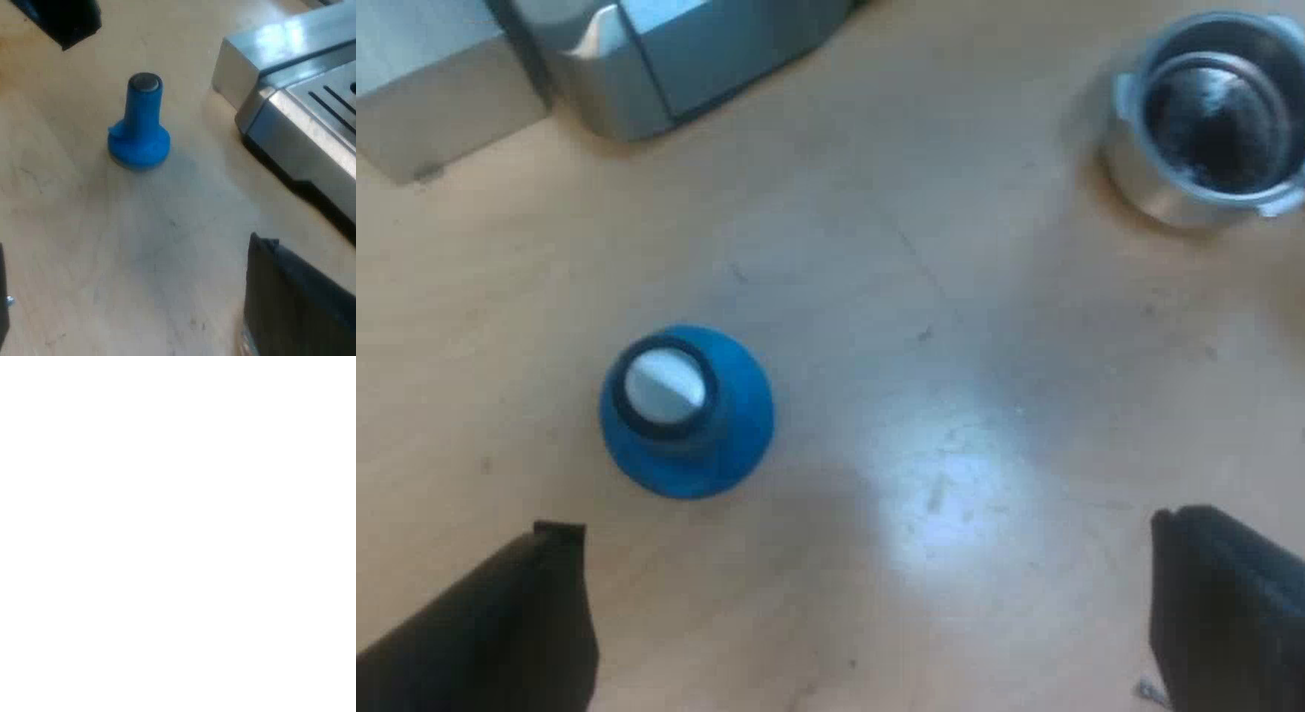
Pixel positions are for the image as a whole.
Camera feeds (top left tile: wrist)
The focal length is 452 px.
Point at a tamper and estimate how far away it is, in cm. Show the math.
Position in the image: (139, 122)
Edge pixels: (139, 72), (139, 170)
Size in the image = 170 - 72 = 98 px
Real size ≈ 7.6 cm
Distance from the camera = focal length * real size / size in the image = 452 * 7.6 / 98 = 35.1 cm
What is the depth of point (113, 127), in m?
0.360
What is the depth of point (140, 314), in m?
0.284
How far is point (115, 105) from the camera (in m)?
0.402
